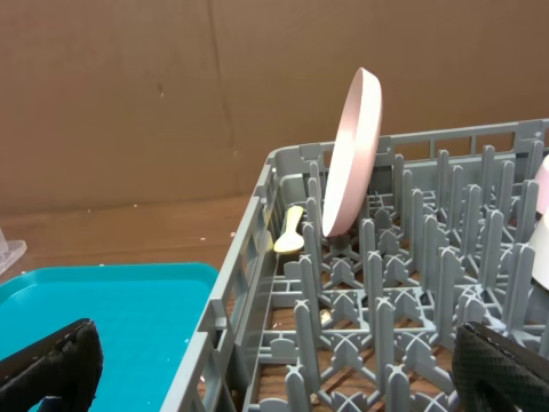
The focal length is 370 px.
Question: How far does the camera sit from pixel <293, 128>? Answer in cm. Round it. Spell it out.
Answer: Fifty-nine centimetres.

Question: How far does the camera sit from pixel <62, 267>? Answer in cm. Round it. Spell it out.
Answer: Fifty-three centimetres.

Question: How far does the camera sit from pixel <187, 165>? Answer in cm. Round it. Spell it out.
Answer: Sixty-five centimetres.

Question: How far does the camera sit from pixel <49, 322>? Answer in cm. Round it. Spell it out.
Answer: Forty-one centimetres.

